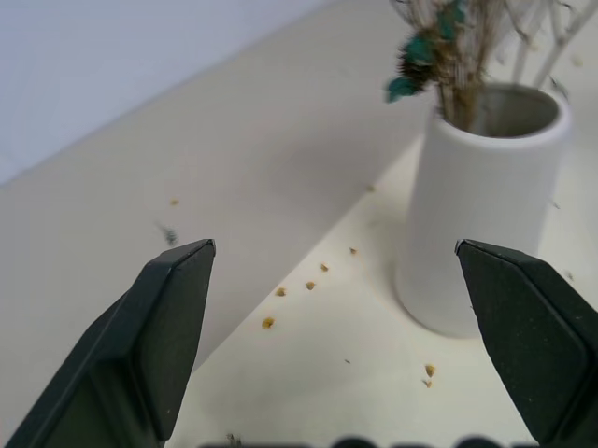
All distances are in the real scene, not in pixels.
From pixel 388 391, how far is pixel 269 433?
0.075 meters

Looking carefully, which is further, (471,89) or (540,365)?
(471,89)

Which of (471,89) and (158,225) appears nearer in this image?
(471,89)

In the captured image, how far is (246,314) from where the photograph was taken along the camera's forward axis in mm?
277

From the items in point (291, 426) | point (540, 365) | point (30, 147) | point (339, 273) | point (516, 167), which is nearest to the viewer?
point (540, 365)

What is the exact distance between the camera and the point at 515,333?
77 millimetres

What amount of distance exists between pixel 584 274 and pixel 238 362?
245 millimetres

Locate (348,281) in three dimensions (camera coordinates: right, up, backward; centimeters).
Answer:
(3.8, -4.2, -28.1)

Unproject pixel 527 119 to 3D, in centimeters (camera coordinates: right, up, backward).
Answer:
(10.8, 5.1, -17.3)

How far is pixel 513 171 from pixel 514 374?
104 millimetres

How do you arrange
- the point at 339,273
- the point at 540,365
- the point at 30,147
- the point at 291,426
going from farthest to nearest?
the point at 30,147, the point at 339,273, the point at 291,426, the point at 540,365

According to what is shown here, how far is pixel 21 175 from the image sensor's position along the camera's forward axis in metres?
0.483

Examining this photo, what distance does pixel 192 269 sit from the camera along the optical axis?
85mm

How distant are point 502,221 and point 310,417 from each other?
15.5 cm

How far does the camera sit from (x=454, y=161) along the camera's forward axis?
0.162 meters

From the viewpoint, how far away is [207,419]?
0.229 m

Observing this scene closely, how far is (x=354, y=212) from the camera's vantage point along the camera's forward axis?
0.328m

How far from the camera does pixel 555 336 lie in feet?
0.213

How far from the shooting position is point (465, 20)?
0.461 ft

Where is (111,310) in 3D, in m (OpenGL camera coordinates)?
(-0.034, -0.016, -0.067)

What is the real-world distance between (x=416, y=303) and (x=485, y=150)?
0.118 metres

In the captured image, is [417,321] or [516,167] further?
[417,321]

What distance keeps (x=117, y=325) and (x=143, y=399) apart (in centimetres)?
1.4
